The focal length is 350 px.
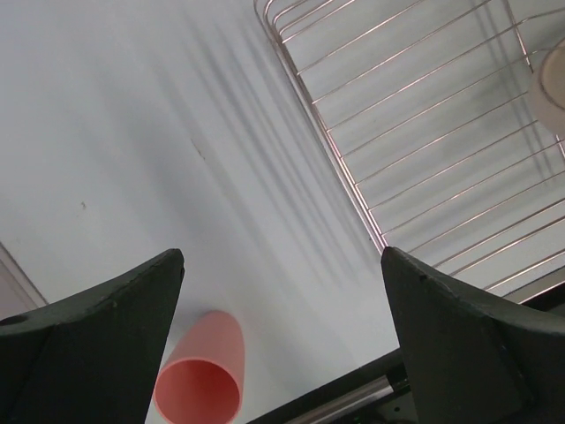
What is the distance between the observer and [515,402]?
6.6 centimetres

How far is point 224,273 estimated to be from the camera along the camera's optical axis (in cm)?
38.4

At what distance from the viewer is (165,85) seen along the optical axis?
13.38 inches

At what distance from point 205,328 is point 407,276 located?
0.280 meters

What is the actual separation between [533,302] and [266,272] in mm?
312

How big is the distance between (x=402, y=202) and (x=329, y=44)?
17.6 centimetres

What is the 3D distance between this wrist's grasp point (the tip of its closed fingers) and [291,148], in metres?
0.223

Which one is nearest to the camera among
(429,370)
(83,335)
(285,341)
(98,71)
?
(83,335)

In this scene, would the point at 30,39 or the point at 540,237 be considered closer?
the point at 30,39

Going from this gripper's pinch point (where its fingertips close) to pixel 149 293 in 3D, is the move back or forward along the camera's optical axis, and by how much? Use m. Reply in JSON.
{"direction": "back", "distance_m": 0.037}

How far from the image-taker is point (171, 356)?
30.9 centimetres

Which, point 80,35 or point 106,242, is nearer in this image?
point 80,35

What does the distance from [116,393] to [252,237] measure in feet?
0.936

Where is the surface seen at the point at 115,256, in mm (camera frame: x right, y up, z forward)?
(-188, -46, 378)

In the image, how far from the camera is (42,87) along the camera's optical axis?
339 millimetres

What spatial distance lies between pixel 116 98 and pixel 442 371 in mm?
363

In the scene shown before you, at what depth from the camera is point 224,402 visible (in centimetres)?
32.1

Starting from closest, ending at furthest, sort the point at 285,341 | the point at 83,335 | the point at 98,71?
the point at 83,335 < the point at 98,71 < the point at 285,341

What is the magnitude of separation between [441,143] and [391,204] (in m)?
0.080

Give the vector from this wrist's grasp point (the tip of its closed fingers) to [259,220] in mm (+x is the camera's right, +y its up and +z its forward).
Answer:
(-27, 12, 222)

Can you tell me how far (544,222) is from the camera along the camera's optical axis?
0.376m

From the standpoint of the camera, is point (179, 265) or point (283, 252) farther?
point (283, 252)

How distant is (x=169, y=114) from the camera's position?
346 millimetres

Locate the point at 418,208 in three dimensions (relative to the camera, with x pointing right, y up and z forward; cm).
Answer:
(14.3, 0.7, 37.0)

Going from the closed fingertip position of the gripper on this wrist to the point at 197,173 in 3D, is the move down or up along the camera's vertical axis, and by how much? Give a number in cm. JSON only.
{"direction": "up", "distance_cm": 6.1}

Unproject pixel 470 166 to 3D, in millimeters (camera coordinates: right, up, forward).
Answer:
(195, 51, 361)

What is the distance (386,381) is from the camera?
1.371 ft
